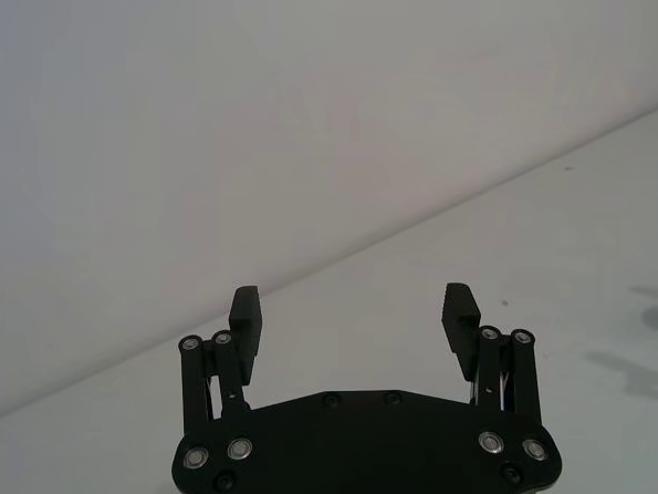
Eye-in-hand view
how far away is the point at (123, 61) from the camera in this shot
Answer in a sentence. By my estimate, the point at (123, 61) is 32.9 cm from the camera.
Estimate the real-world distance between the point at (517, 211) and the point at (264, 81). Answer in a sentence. Between the point at (517, 211) and the point at (264, 81), the distance is 30.9 cm.
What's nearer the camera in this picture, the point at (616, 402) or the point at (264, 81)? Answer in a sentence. In the depth comparison of the point at (616, 402) and the point at (264, 81), the closer one is the point at (616, 402).
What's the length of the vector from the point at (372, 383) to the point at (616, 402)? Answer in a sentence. As the crow flies, the point at (372, 383) to the point at (616, 402) is 15.8 cm.
